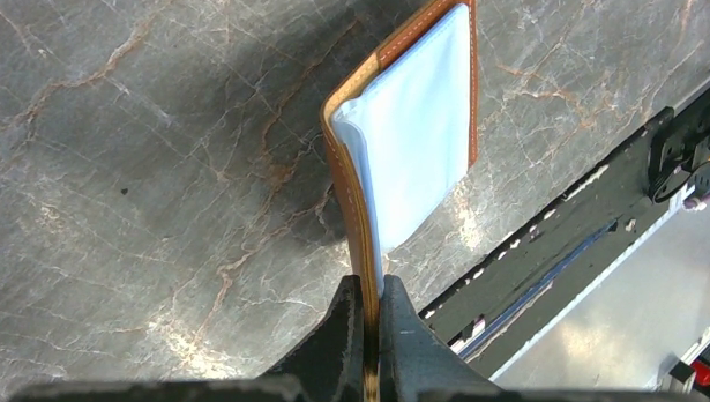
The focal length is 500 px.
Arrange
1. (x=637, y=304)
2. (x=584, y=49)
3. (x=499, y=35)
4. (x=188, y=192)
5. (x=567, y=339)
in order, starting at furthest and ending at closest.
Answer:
(x=637, y=304), (x=567, y=339), (x=584, y=49), (x=499, y=35), (x=188, y=192)

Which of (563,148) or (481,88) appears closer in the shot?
(481,88)

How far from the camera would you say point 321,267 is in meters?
0.237

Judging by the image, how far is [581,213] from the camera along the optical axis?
1.159 ft

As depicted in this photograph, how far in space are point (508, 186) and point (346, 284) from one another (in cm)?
18.9

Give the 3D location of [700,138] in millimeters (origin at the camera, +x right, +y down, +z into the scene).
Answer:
(274, -50, 382)

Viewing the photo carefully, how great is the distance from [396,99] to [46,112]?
10.7 centimetres

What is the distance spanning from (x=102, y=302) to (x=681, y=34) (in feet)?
1.226

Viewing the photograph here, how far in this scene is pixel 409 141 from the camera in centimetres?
19.1

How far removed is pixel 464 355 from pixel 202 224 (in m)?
0.227

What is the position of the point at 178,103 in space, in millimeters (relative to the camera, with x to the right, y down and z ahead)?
(-58, -32, 170)

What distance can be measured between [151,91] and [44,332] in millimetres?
93

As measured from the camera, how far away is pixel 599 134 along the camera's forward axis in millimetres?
323

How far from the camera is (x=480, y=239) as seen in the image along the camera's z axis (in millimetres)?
298

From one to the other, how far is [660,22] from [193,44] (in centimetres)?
28.9

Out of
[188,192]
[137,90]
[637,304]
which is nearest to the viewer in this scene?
[137,90]

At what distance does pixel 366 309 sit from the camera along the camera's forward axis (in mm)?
111

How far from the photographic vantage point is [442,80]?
0.189 metres

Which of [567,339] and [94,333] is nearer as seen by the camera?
[94,333]

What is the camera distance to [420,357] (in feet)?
0.271

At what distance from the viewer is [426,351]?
8.5 centimetres

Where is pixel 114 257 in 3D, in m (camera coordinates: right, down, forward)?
(-0.085, 0.020, 0.180)

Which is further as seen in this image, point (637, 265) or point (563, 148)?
point (637, 265)
